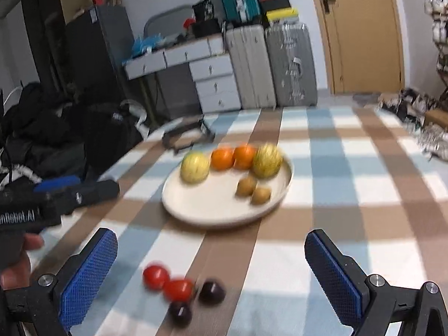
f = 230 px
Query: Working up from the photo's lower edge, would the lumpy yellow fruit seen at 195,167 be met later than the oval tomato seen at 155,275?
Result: yes
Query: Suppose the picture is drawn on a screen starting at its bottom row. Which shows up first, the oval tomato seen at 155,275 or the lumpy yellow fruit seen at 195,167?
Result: the oval tomato
